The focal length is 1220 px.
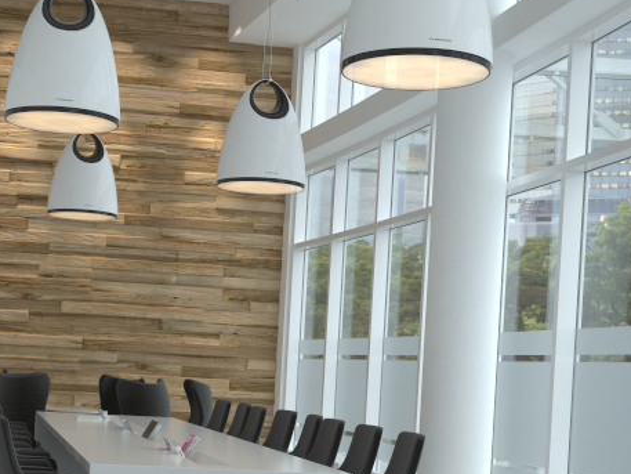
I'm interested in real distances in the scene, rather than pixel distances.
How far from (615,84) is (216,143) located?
8.86 meters

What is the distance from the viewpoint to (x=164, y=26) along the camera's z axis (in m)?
18.4

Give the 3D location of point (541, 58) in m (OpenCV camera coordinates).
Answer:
(1.99, -1.56, 11.46)

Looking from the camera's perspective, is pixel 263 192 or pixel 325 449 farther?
pixel 263 192

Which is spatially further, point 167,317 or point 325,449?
point 167,317

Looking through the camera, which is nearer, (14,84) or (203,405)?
(14,84)

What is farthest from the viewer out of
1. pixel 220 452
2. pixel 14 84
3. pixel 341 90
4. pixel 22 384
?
pixel 341 90

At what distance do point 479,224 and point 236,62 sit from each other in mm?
8170

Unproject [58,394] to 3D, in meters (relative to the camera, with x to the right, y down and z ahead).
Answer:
(-3.74, 2.28, 17.51)

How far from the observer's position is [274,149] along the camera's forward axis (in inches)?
463

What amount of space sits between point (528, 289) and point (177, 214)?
772 centimetres

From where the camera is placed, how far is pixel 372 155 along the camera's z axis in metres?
16.1

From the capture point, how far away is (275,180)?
11.7 metres

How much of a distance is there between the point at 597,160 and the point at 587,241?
2.37 feet

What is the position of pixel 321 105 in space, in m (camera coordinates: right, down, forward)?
(0.06, -1.87, 18.14)

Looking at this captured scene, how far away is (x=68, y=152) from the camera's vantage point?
14829 mm

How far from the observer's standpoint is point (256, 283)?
18.3m

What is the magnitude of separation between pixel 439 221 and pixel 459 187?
352mm

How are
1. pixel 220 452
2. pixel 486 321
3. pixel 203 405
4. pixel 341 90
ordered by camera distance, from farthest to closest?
pixel 341 90
pixel 203 405
pixel 486 321
pixel 220 452

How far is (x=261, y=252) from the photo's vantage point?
18419mm

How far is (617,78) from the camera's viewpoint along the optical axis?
10365 millimetres

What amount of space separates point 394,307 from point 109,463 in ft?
28.2

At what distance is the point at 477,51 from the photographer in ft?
23.4
